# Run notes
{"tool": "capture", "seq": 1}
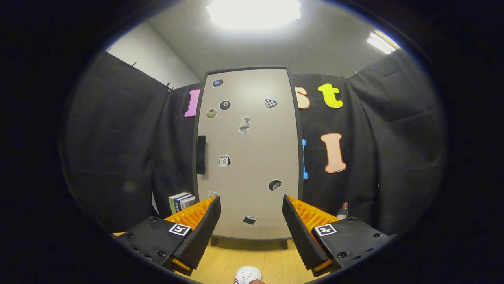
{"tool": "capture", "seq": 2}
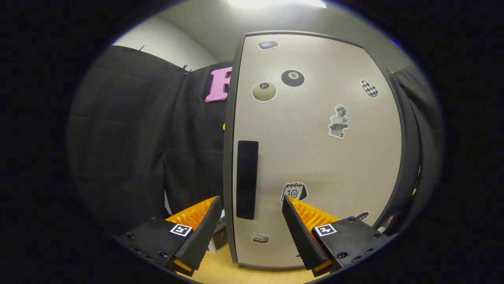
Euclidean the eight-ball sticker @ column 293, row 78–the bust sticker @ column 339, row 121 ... 11.8 cm.
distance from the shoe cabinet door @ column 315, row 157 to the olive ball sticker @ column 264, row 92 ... 15.0 cm.
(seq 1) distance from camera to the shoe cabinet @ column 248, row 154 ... 41.4 cm.
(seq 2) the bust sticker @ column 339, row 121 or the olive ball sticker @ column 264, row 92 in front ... The bust sticker.
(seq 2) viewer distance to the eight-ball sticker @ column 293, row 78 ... 19.4 cm.
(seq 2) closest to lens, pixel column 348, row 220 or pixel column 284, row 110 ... Pixel column 348, row 220.
